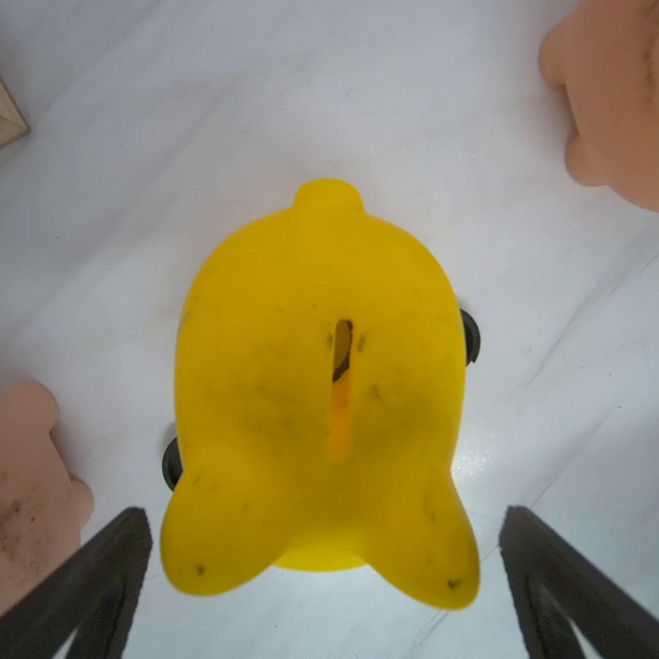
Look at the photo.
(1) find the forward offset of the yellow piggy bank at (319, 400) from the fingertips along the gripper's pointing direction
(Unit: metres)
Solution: About 0.008 metres.
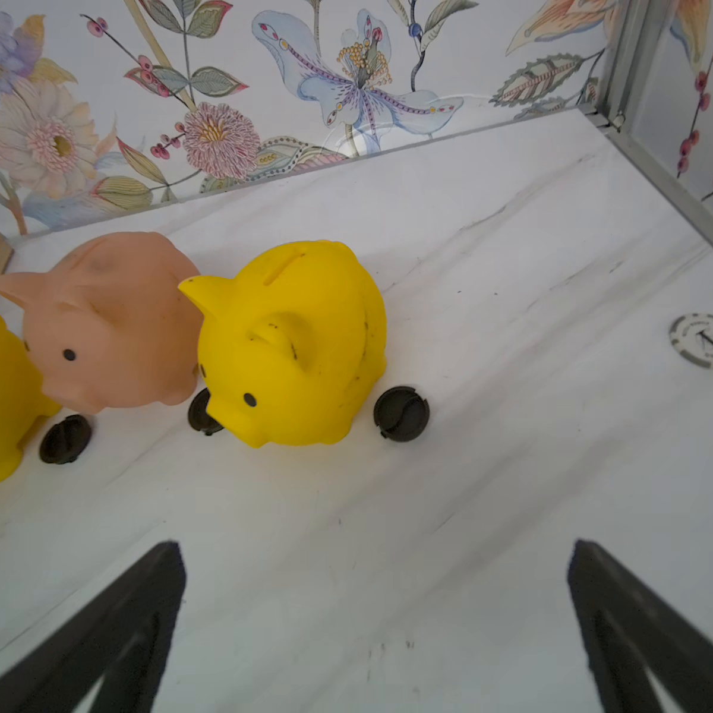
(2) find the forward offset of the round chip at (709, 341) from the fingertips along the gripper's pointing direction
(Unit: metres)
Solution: About 0.170 metres.
